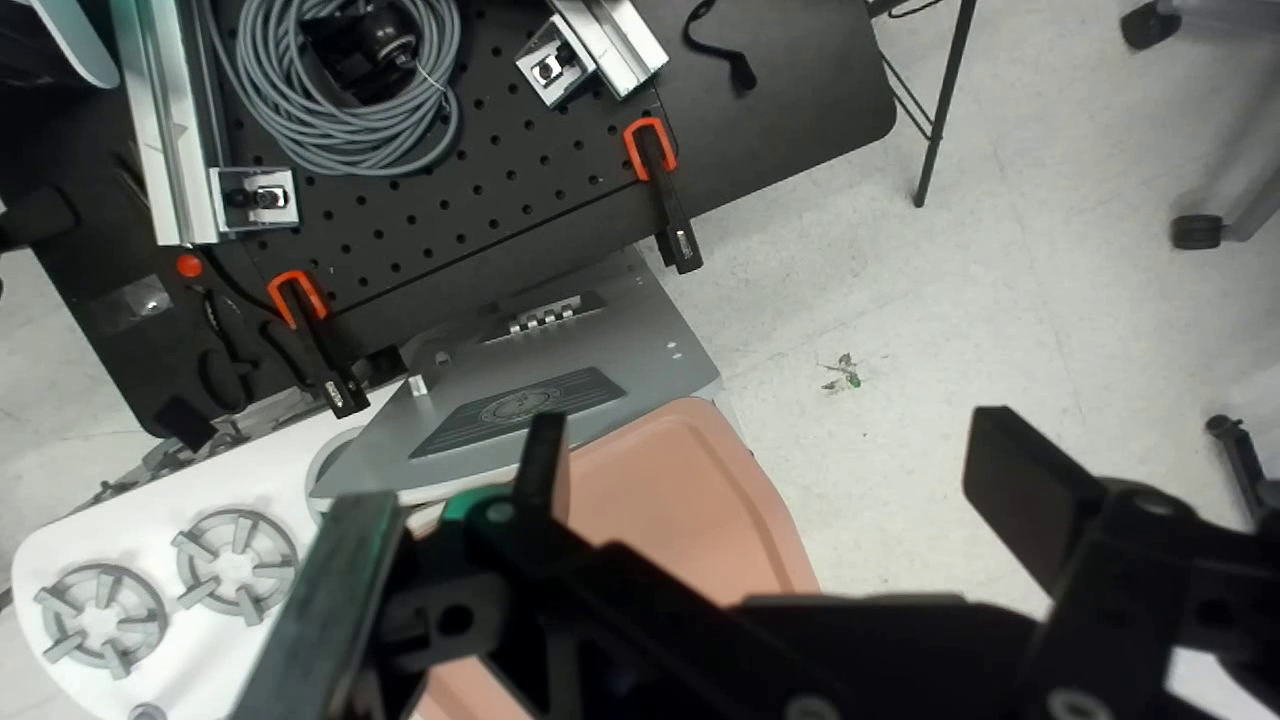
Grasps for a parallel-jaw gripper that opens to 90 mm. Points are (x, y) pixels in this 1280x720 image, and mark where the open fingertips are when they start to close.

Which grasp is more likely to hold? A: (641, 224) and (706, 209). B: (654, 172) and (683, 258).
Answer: A

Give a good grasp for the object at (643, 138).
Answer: [[643, 204], [687, 187]]

